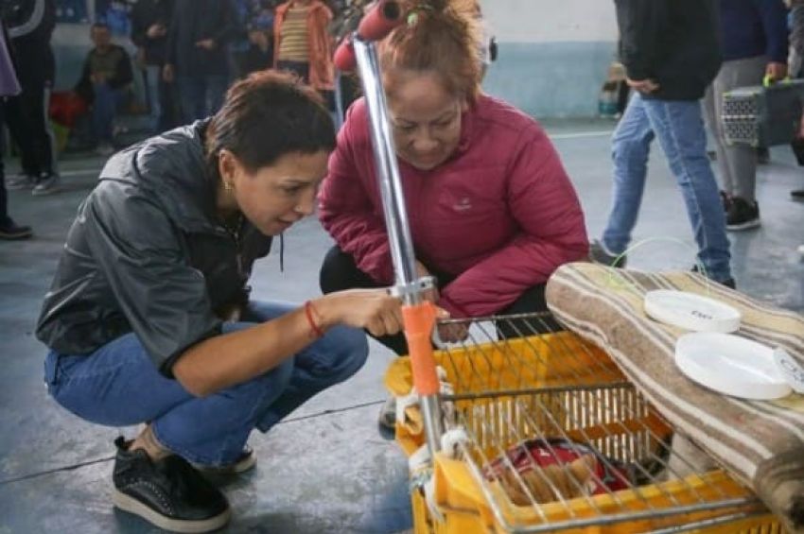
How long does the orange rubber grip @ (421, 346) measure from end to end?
0.14 meters.
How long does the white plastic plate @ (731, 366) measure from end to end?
0.19 meters.
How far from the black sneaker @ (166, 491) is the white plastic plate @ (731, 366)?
1.30 meters.
